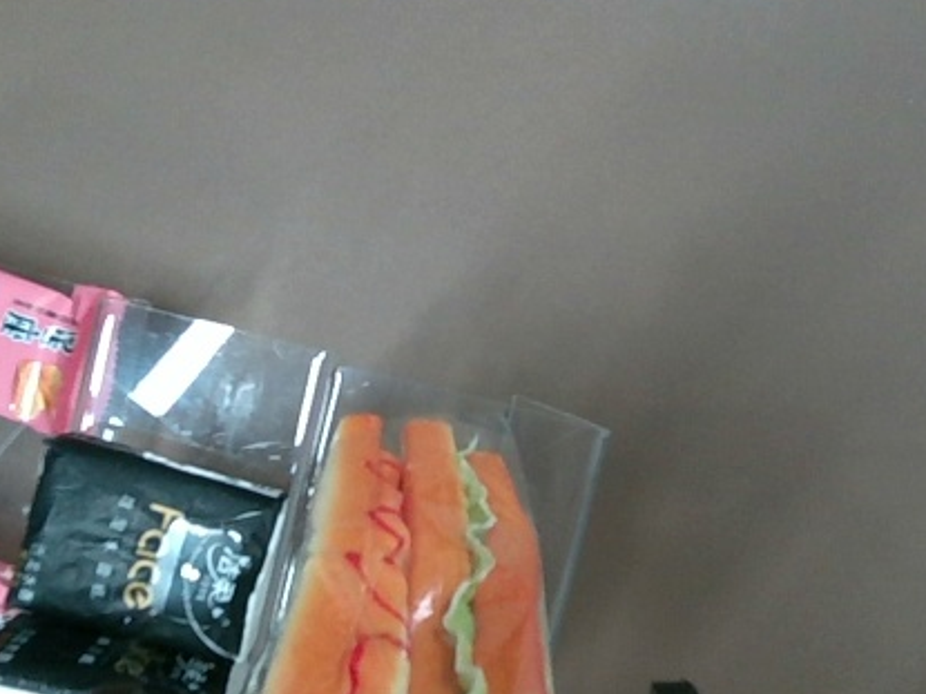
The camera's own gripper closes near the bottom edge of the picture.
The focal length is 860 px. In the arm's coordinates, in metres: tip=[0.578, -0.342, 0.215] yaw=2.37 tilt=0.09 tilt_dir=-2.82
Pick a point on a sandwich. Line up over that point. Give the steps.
Sandwich: pixel (407, 661)
Where the gripper would land: (404, 691)
Gap right in the image ≈ 0.002 m
Gap up in the image ≈ 0.008 m
Image right, in the arm's axes = (cos(yaw), sin(yaw)) = (cos(2.37), sin(2.37)) = (-0.717, 0.697)
Image up, in the arm's axes = (-sin(yaw), cos(yaw)) = (-0.697, -0.717)
Move = gap right * image right + gap up * image up = 0.002 * (-0.717, 0.697) + 0.008 * (-0.697, -0.717) = (-0.007, -0.004) m
Target = tip + move = (0.578, -0.342) + (-0.007, -0.004) = (0.571, -0.346) m
Length of the move = sqrt((-0.007)^2 + (-0.004)^2) = 0.008 m
Lined up before moving (within 0.02 m)? 0.008 < 0.02, so yes
